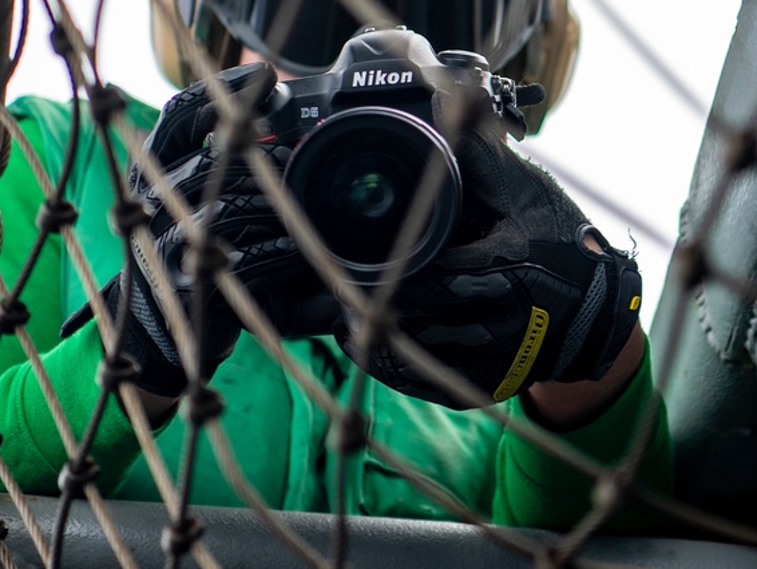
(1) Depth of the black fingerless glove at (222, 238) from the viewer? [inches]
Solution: Approx. 43.7 in
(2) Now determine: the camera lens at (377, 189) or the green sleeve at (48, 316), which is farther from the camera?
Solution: The green sleeve
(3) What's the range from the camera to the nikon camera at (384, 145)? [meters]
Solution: Approx. 1.059 m
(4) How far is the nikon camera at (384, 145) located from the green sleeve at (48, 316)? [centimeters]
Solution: Approx. 42.3 cm
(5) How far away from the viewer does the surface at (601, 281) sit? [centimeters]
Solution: Approx. 114.8 cm
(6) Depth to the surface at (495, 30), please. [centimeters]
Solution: Approx. 158.6 cm
